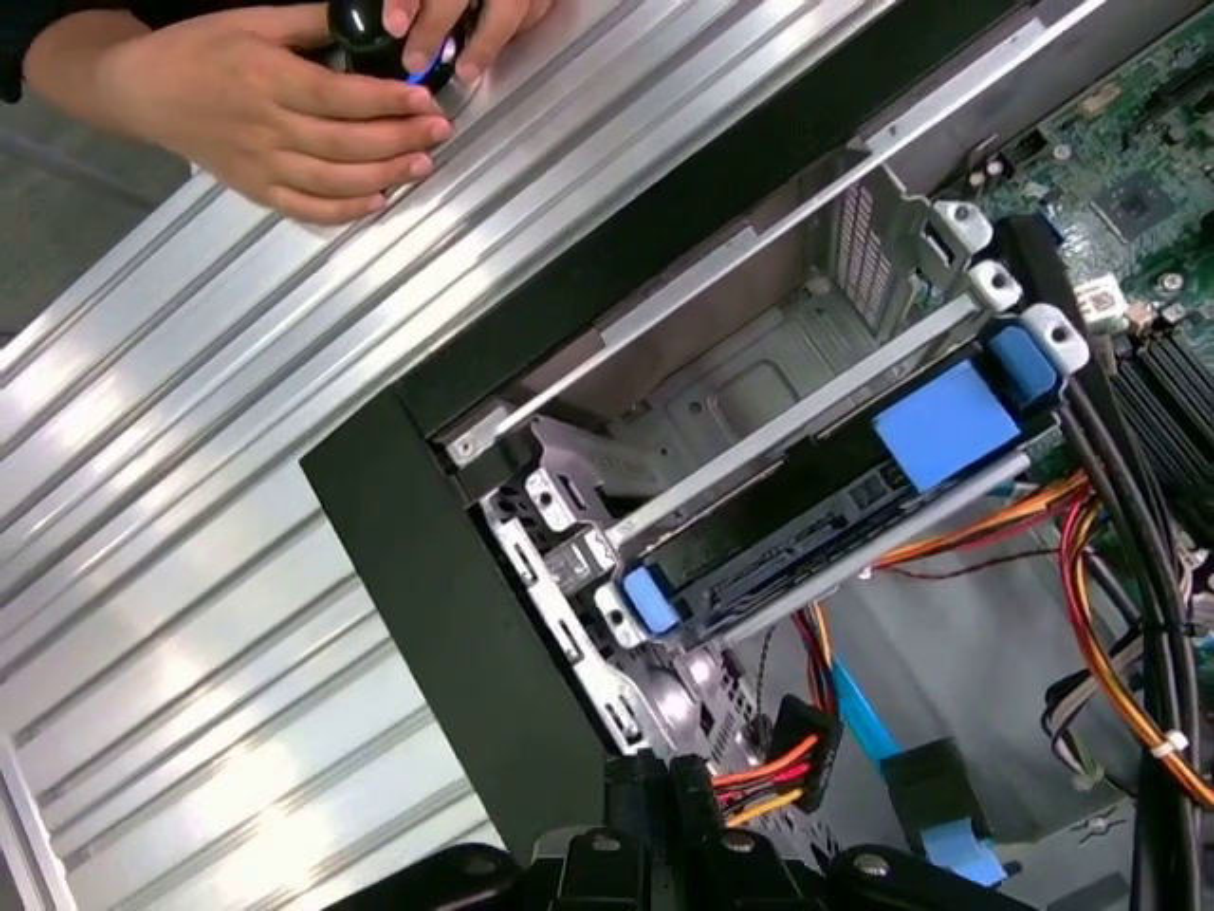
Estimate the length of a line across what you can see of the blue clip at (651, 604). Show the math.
Actual size ≈ 1.7 cm
Endpoints: (631, 572), (668, 631)
Apparent size = sqrt((668 - 631)^2 + (631 - 572)^2) = 70 px
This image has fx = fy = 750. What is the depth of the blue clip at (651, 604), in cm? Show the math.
Depth = focal length * actual size / apparent size = 750 * 1.7 / 70 = 18.2 cm
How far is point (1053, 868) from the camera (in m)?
0.249
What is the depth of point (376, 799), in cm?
38.4
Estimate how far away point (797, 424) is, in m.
0.187
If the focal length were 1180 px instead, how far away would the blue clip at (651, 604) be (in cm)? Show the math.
Depth = focal length * actual size / apparent size = 1180 * 1.7 / 70 = 28.7 cm
